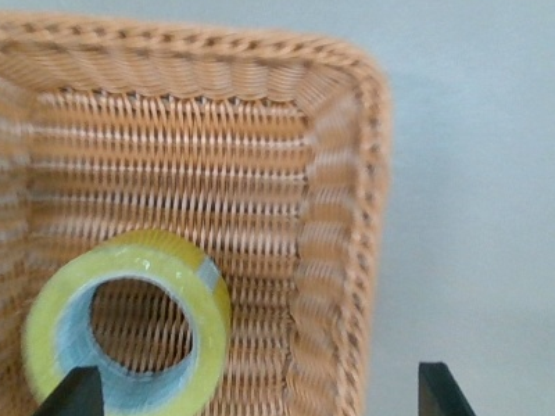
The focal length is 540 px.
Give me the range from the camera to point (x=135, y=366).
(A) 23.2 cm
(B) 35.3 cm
(B) 35.3 cm
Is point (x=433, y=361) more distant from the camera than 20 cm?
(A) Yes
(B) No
(A) Yes
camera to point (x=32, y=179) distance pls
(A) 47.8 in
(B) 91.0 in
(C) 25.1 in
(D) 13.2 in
(D) 13.2 in
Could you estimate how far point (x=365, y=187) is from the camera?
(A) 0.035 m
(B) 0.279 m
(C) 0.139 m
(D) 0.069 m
(B) 0.279 m
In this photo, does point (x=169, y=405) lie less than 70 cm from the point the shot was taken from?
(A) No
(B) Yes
(B) Yes
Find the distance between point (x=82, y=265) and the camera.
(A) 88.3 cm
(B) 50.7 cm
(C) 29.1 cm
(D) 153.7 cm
(C) 29.1 cm
